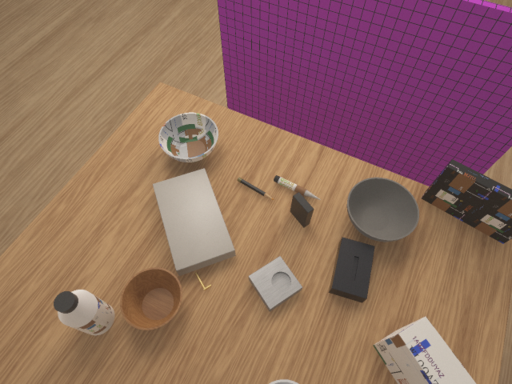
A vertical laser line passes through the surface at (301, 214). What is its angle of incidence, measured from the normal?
90°.

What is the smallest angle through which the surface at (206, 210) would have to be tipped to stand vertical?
90°.

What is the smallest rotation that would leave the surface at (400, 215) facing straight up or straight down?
46°.

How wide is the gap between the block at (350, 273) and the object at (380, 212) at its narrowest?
11 mm.

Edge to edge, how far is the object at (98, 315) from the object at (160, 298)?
26 mm.

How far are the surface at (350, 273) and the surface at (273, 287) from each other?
144 mm.

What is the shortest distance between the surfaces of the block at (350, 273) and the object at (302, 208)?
69 mm.

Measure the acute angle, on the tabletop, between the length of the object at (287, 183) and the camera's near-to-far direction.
60°.

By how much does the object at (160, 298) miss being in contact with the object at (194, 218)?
16 mm.

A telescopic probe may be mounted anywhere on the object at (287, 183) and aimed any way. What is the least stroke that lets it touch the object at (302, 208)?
32 mm.

